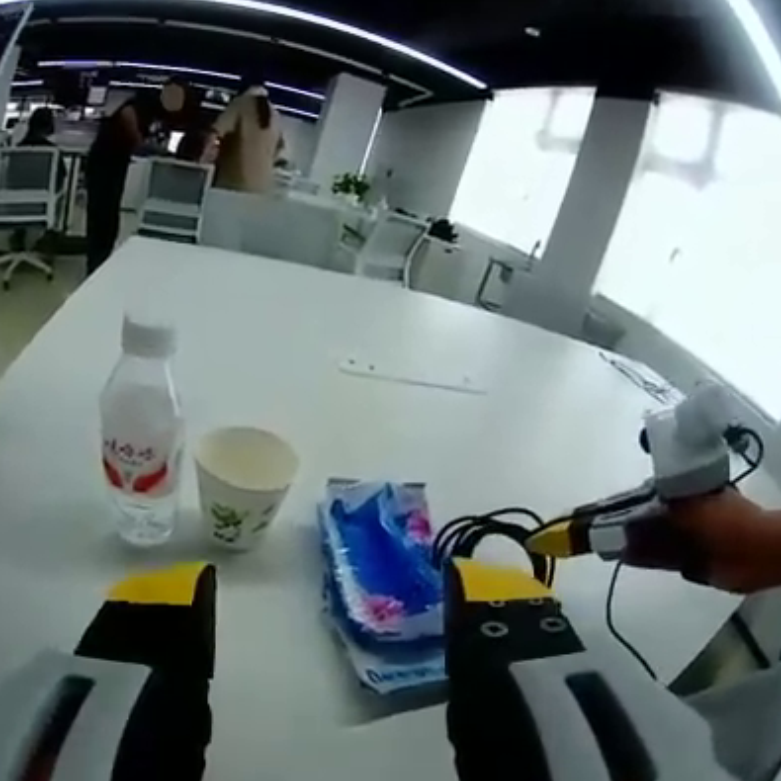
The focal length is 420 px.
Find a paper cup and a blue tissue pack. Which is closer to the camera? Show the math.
Paper cup: at (246, 465), depth ≈ 30.5 cm
Blue tissue pack: at (382, 584), depth ≈ 27.4 cm
Comparison: 27.4 < 30.5
Closer: blue tissue pack
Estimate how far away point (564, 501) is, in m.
0.488
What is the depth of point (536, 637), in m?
0.074
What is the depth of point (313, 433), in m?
0.473
